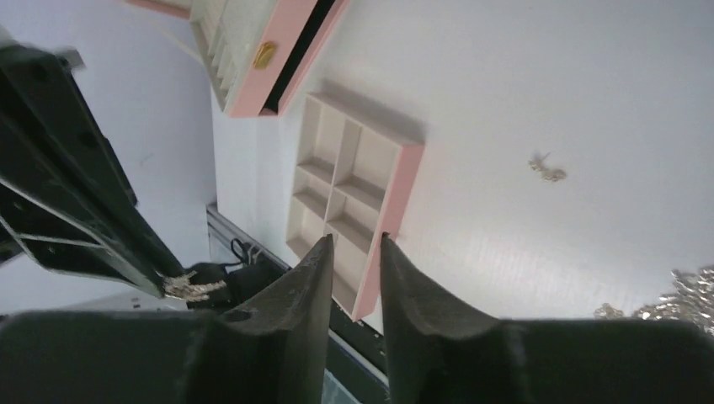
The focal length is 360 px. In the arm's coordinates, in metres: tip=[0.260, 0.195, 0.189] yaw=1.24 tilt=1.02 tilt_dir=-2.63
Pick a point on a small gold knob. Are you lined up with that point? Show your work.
Small gold knob: at (266, 50)
Spot straight below the gripper: (550, 181)
Offset right in the picture ~ -0.287 m
Offset up in the picture ~ 0.106 m
Picture right, in the arm's axes = (cos(yaw), sin(yaw)) = (cos(1.24), sin(1.24)) = (0.325, 0.946)
Picture up, in the arm's axes = (-sin(yaw), cos(yaw)) = (-0.946, 0.325)
Move = offset right * picture right + offset up * picture up = -0.287 * (0.325, 0.946) + 0.106 * (-0.946, 0.325) = (-0.194, -0.237) m
Goal = tip + move = (0.260, 0.195) + (-0.194, -0.237) = (0.066, -0.042) m
Distance to move = sqrt((-0.194)**2 + (-0.237)**2) = 0.306 m
Lined up (within 0.02 m)? 0.306 >= 0.02, so no
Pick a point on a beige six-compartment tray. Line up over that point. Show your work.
Beige six-compartment tray: at (358, 160)
Spot straight below the gripper: (550, 181)
Offset right in the picture ~ -0.206 m
Offset up in the picture ~ -0.013 m, after correcting for the viewing angle (in raw pixels, the point is above the landing spot)
Picture right, in the arm's axes = (cos(yaw), sin(yaw)) = (cos(1.24), sin(1.24)) = (0.325, 0.946)
Picture up, in the arm's axes = (-sin(yaw), cos(yaw)) = (-0.946, 0.325)
Move = offset right * picture right + offset up * picture up = -0.206 * (0.325, 0.946) + (-0.013) * (-0.946, 0.325) = (-0.055, -0.199) m
Goal = tip + move = (0.260, 0.195) + (-0.055, -0.199) = (0.205, -0.004) m
Distance to move = sqrt((-0.055)**2 + (-0.199)**2) = 0.206 m
Lined up before the move (within 0.02 m)? 0.206 >= 0.02, so no
